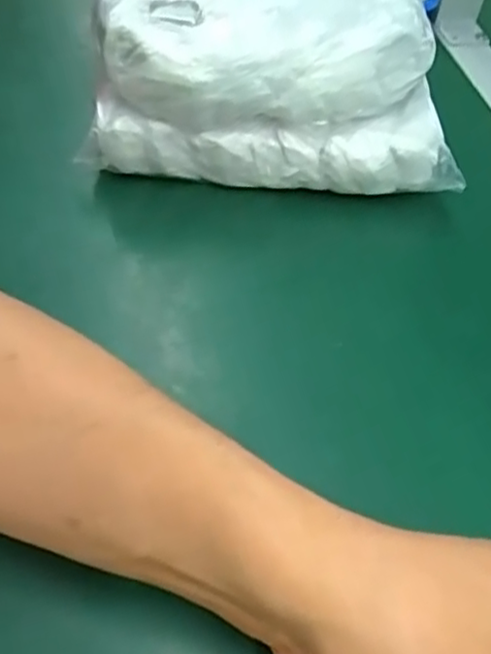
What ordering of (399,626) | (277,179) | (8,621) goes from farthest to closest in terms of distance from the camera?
(277,179)
(8,621)
(399,626)

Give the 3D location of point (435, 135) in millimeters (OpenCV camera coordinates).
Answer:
(115, -116, 392)

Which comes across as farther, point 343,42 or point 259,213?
point 259,213

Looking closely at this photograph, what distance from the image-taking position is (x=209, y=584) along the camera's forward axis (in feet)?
0.73

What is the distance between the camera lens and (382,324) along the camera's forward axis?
0.41 meters

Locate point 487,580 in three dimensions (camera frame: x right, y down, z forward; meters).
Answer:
(0.074, 0.078, 0.206)

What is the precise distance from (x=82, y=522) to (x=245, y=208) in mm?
236

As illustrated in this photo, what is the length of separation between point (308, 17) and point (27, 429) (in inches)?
10.68

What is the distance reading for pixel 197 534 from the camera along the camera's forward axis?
0.702 feet

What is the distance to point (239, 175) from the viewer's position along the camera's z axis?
0.40 meters

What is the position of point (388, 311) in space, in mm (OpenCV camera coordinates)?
(90, -10, 412)

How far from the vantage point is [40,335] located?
0.846ft

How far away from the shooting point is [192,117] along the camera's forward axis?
0.38 metres

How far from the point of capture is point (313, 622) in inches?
7.88

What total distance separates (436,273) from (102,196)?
0.710ft

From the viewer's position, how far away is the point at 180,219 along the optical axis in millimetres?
416

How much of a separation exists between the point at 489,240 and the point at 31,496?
31.2 centimetres

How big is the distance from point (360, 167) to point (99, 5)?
17.9cm

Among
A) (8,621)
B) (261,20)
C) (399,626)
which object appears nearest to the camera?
(399,626)

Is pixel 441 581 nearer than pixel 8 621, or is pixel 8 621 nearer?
pixel 441 581

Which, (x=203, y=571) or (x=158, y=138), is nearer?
(x=203, y=571)

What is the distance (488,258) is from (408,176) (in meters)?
0.07

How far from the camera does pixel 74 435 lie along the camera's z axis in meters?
0.23
